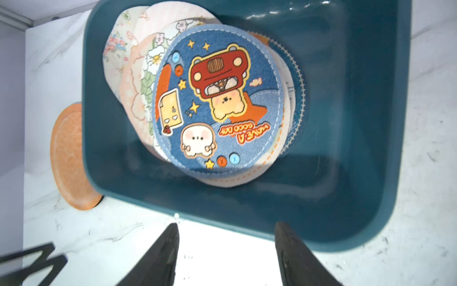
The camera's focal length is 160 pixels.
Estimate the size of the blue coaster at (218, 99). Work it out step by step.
True size: about 17.7 cm
Edge pixels: (152, 98), (283, 104)
Apparent size = sqrt((283 - 152)^2 + (104 - 98)^2) = 131 px
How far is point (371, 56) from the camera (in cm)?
13.6
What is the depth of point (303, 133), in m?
0.193
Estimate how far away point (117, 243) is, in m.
0.318
